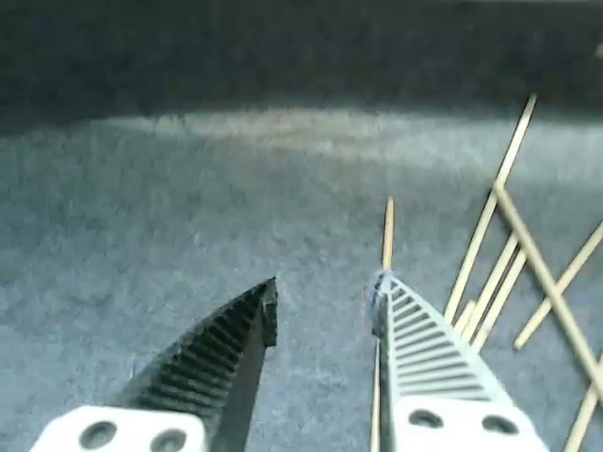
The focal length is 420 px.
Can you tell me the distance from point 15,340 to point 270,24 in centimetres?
30.6

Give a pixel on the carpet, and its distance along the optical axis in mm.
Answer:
(188,217), 306 mm

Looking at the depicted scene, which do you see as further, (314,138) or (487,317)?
(314,138)

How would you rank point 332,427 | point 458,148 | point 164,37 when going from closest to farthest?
point 332,427 → point 458,148 → point 164,37

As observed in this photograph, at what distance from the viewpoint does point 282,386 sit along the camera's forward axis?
10.56 inches

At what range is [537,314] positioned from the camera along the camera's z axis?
0.844 ft

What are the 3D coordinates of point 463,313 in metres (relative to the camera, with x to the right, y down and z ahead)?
(0.099, 0.054, 0.263)

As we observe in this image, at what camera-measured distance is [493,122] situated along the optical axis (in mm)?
299

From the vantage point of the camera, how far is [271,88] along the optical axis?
329 mm

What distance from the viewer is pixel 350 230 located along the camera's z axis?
0.288 m

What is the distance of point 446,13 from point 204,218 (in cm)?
24.1

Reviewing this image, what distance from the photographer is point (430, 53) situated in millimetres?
322

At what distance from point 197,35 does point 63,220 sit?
0.182m

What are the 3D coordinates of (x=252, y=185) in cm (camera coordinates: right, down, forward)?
(-3.5, -2.9, 30.7)

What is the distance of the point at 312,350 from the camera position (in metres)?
0.271

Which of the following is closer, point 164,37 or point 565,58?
point 565,58

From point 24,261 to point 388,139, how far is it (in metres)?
0.279

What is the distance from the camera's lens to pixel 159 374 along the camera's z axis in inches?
3.53
